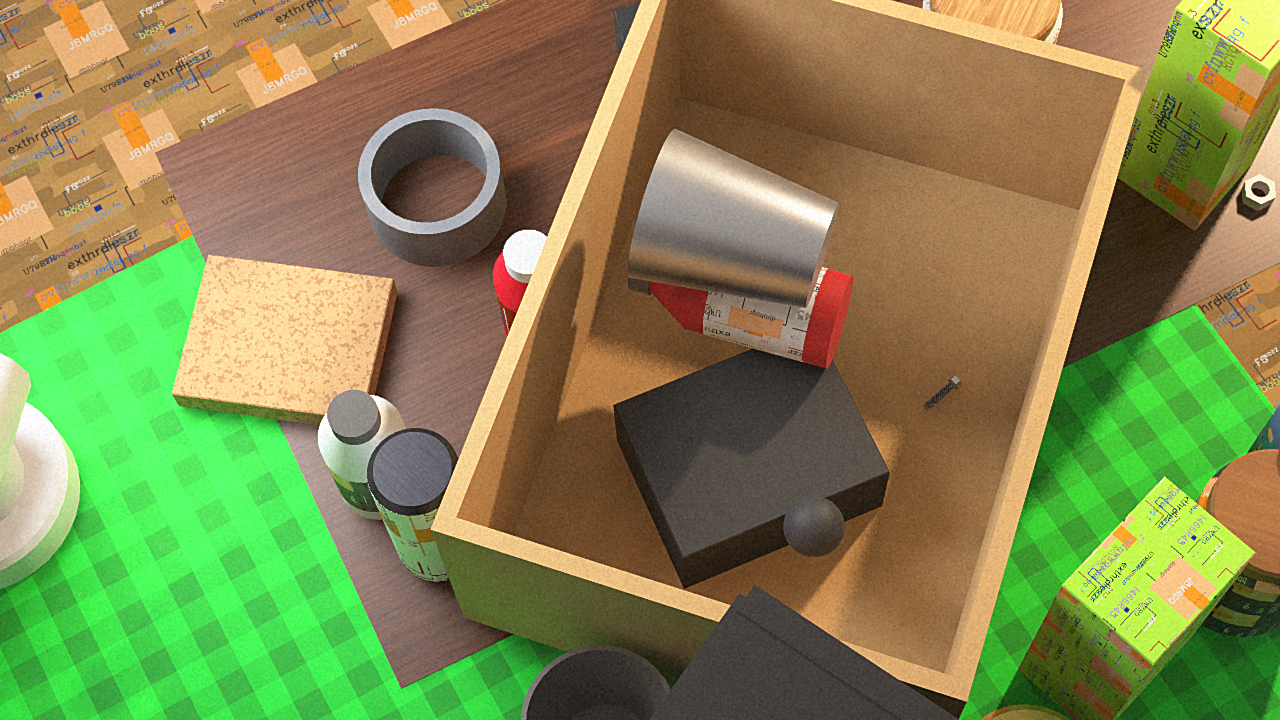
| line length the nut at 1261,185 to the cup at 729,226 | 0.4 m |
| camera proximity the nut at 1261,185 vs the spot at 745,254 | the spot at 745,254 |
| the can at 412,494 camera depth | 1.2 m |
| nearest to cam (the spot at 1137,560|the spot at 977,362) | the spot at 1137,560 |
| the cup at 729,226 distance from viewpoint | 1.2 m |
| range the can at 412,494 to the box at 1205,105 | 0.5 m |
